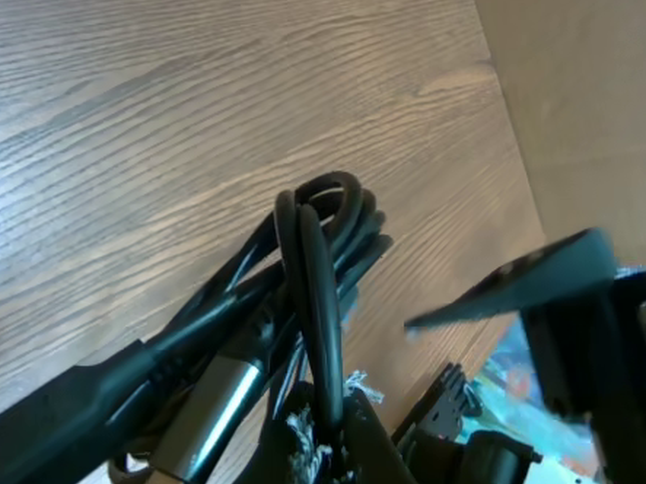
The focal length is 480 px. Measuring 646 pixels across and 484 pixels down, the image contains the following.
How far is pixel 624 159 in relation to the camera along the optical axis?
781 millimetres

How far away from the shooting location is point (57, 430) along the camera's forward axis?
104mm

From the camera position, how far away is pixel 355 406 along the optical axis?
0.265 ft

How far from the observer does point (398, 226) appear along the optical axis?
63.0 cm

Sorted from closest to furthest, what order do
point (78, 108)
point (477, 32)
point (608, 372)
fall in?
point (608, 372)
point (78, 108)
point (477, 32)

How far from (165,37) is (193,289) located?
23.0 cm

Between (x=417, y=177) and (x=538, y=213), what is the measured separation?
1.280 feet

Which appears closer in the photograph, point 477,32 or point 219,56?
point 219,56

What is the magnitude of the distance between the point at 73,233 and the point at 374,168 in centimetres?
36.1

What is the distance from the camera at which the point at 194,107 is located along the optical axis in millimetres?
446

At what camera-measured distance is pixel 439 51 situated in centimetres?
72.9

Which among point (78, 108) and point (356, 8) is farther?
point (356, 8)

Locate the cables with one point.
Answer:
(304, 268)

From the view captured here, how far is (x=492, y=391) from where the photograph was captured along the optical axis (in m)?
1.251

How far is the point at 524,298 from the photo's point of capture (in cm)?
17.2

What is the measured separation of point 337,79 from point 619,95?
48.9cm

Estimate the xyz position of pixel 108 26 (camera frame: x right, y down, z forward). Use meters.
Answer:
(-0.180, -0.180, 0.399)

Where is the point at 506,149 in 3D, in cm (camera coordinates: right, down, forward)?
(33.5, -16.9, 85.3)
